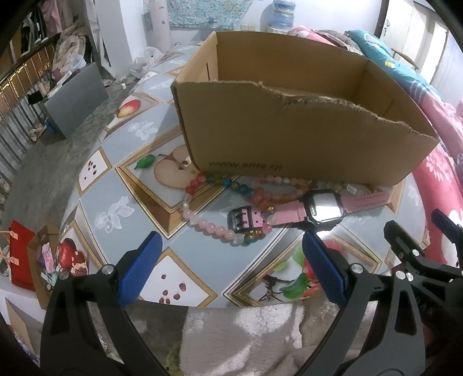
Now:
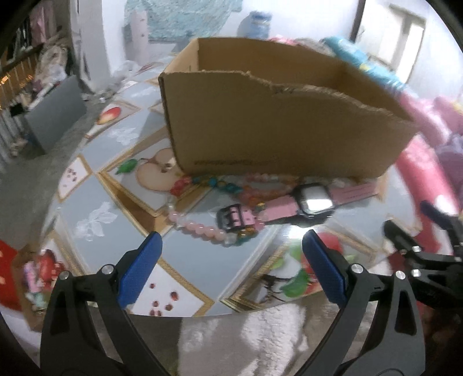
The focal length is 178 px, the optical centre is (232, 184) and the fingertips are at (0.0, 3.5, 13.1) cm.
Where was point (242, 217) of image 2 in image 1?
[251, 219]
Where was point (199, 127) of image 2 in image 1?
[213, 133]
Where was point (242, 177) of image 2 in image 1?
[256, 179]
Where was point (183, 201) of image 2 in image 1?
[197, 199]
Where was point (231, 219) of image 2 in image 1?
[240, 221]
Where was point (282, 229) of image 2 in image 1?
[288, 233]
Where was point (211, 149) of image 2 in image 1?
[225, 153]
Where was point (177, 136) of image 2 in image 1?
[192, 140]
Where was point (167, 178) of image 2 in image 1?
[183, 176]
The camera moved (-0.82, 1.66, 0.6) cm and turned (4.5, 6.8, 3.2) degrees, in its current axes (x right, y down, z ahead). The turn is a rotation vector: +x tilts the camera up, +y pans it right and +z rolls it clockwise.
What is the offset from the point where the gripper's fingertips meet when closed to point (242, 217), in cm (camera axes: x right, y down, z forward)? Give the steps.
Same point in image 1: (251, 219)
Lens distortion: small
Corrected for the turn = (251, 219) rotated by (-4.5, -6.8, -3.2) degrees = (232, 233)
Disparity in y = 233 - 217 = 16 px
Pixels from centre = 233 - 184 = 49 px
Depth = (focal length * move down - pixels from centre * move ahead) / disparity = (178 * 1.66 - 49 * 0.6) / 16 = (295.48 - 29.4) / 16 = 266.08 / 16 = 16.6 cm
Right of the camera = (x - centre x) * depth / focal length = (242 - 232) * 16.6 / 178 = 0.9 cm
Down from the camera = (y - centre y) * depth / focal length = (217 - 184) * 16.6 / 178 = 3.1 cm
From the fingertips = (right, down, depth) - fingertips = (0.9, 3.1, 16.6) - (0.0, 3.5, 13.1) = (0.9, -0.4, 3.5) cm
Between the fingers? no
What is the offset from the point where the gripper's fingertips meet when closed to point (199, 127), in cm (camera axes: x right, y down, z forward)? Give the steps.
Same point in image 1: (213, 133)
Lens distortion: small
Corrected for the turn = (213, 133) rotated by (-4.5, -6.8, -3.2) degrees = (189, 149)
Disparity in y = 149 - 127 = 22 px
Pixels from centre = 149 - 184 = -35 px
Depth = (focal length * move down - pixels from centre * move ahead) / disparity = (178 * 1.66 - (-35) * 0.6) / 22 = (295.48 - (-21)) / 22 = 316.48 / 22 = 14.4 cm
Right of the camera: about -2.8 cm
Down from the camera: about -4.8 cm
From the fingertips = (right, down, depth) - fingertips = (-2.8, -4.8, 14.4) - (0.0, 3.5, 13.1) = (-2.8, -8.3, 1.3) cm
Between the fingers? no
